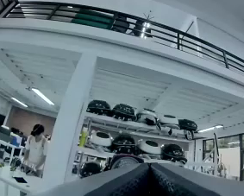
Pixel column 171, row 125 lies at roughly 1.65 meters from the camera.
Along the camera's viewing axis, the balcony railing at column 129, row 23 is 2.50 meters out.
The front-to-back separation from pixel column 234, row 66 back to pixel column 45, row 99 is 1.63 meters.
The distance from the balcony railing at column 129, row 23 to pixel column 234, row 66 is 2.70 meters.
